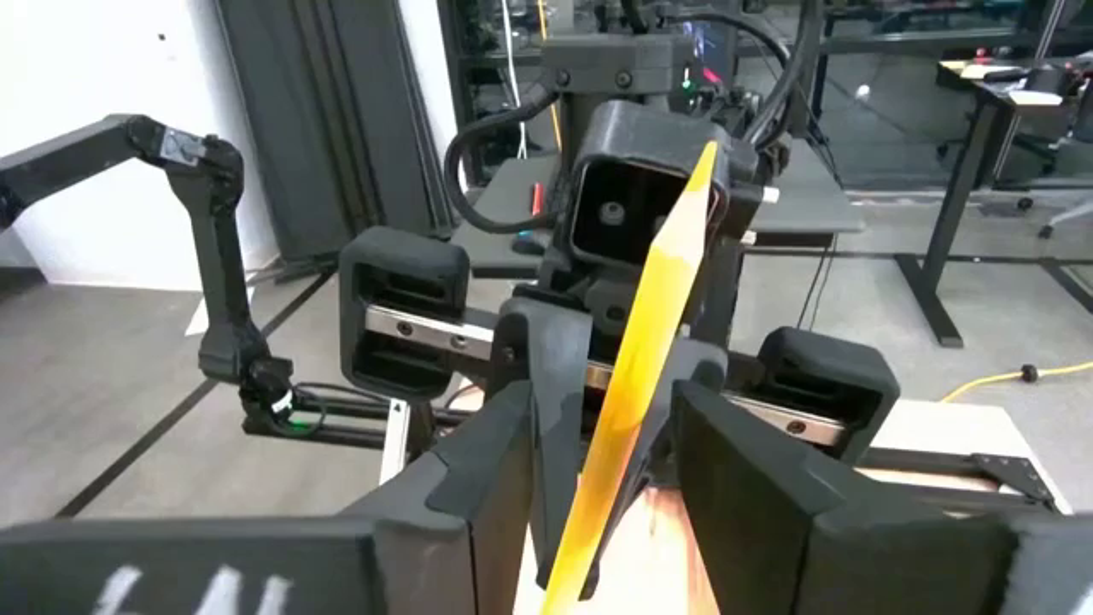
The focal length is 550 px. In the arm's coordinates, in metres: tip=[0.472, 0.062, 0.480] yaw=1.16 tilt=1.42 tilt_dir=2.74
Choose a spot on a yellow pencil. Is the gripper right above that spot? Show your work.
Yellow pencil: at (677, 246)
Where the gripper would land: (610, 401)
Error right in the image ~ 0.013 m
Error up in the image ~ 0.006 m
Image right, in the arm's axes = (cos(yaw), sin(yaw)) = (cos(1.16), sin(1.16)) = (0.399, 0.917)
Image up, in the arm's axes = (-sin(yaw), cos(yaw)) = (-0.917, 0.399)
Move = error right * image right + error up * image up = 0.013 * (0.399, 0.917) + 0.006 * (-0.917, 0.399) = (0.000, 0.014) m
New position = tip + move = (0.472, 0.062) + (0.000, 0.014) = (0.472, 0.076) m
Length of the move = sqrt(0.000**2 + 0.014**2) = 0.014 m
Lined up (within 0.02 m)? 0.014 < 0.02, so yes
